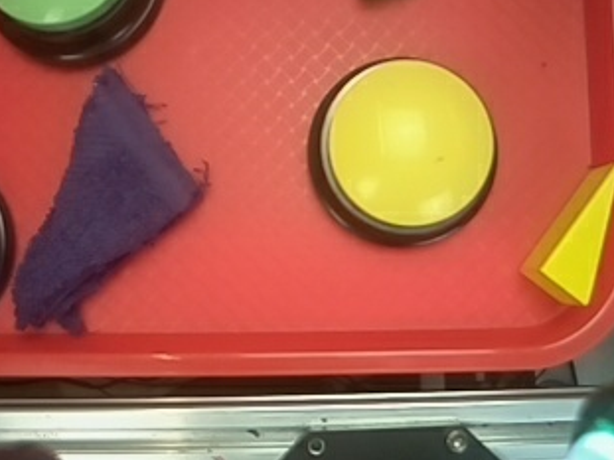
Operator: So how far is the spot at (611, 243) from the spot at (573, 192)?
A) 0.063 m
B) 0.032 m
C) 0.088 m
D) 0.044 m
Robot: B
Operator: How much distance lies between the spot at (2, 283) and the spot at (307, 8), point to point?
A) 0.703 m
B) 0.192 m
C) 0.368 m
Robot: B
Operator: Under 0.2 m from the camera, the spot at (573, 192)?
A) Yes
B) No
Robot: B
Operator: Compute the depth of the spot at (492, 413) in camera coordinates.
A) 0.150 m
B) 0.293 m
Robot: B
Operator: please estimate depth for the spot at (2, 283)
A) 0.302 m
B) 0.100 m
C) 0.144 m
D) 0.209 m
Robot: A
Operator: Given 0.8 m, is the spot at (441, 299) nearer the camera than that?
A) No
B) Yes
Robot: B
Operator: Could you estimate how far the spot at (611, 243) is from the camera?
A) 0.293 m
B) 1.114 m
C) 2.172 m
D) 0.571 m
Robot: A
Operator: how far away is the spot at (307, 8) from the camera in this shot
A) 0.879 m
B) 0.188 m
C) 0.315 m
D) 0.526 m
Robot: C
